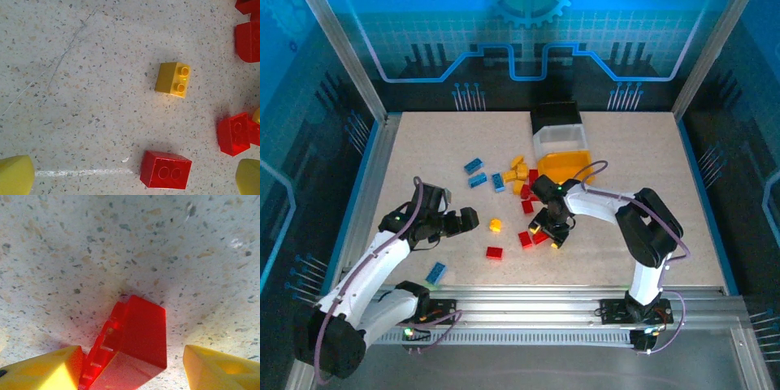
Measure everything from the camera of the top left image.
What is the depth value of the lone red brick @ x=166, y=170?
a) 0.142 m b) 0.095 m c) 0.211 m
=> c
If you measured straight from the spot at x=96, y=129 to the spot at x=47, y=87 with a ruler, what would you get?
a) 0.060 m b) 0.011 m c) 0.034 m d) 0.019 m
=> a
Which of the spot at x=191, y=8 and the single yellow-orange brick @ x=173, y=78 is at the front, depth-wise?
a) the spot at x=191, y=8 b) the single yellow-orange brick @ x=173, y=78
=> b
